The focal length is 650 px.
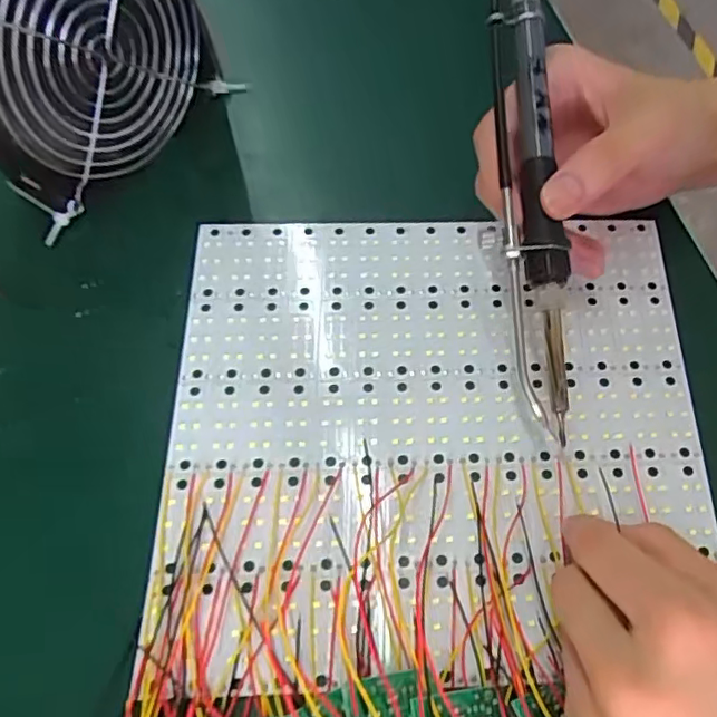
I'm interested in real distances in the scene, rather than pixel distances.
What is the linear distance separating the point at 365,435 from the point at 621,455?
11.6cm

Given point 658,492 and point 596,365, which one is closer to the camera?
point 658,492

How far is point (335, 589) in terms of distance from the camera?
261mm

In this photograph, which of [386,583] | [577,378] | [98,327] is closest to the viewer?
[386,583]

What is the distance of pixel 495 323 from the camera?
1.045 ft

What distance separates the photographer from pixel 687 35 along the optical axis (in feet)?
5.327

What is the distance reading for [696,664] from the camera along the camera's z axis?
0.160m

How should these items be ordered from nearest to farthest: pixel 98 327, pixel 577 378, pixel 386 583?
pixel 386 583 → pixel 577 378 → pixel 98 327

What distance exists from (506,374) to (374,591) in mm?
118

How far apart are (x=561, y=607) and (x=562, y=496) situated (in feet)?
0.239

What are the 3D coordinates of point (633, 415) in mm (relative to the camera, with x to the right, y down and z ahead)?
(128, 26, 287)

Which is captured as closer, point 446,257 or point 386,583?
point 386,583

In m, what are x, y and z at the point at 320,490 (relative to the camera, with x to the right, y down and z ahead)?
(-0.015, 0.058, 0.284)

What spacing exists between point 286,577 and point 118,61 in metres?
0.256

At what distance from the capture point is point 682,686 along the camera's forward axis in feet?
0.522

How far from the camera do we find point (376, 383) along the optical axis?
30.9cm

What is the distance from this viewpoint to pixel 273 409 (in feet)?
1.004

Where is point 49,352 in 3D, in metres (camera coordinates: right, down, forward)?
(-0.142, 0.000, 0.335)

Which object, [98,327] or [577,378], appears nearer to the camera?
[577,378]

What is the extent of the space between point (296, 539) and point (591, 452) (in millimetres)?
135

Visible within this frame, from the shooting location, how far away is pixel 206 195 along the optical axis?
384mm

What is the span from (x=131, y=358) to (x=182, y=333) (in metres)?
0.026

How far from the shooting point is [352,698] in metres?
0.219
